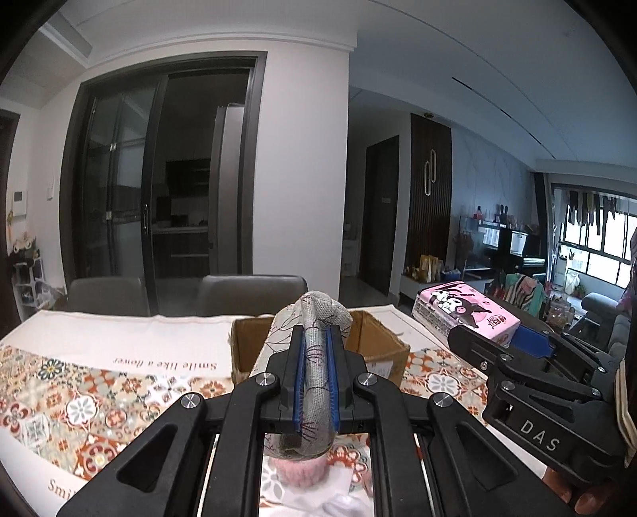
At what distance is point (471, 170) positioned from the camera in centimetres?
262.1

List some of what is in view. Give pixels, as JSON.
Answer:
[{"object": "patterned tablecloth", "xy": [100, 382]}, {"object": "open cardboard box", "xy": [382, 350]}]

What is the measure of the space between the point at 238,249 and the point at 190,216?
88.84 inches

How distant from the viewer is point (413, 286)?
242.9 cm

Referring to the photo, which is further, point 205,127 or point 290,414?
point 205,127

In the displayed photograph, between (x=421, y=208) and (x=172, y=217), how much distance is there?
11.125 feet

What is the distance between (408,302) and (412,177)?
4.608 feet

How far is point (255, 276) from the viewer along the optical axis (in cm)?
77.7

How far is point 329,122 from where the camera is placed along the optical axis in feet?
4.53

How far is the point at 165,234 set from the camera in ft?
9.51

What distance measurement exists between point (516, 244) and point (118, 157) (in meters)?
4.87

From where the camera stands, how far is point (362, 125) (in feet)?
9.76

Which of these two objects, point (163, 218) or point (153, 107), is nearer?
point (153, 107)

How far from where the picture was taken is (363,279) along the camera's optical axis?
3745 millimetres

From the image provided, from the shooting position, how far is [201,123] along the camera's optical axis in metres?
2.08

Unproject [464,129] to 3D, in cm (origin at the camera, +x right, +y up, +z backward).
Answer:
(190.6, 180.6, -232.9)

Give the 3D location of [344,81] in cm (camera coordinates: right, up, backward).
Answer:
(20.2, 130.9, -131.7)

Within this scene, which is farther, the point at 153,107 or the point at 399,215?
the point at 399,215
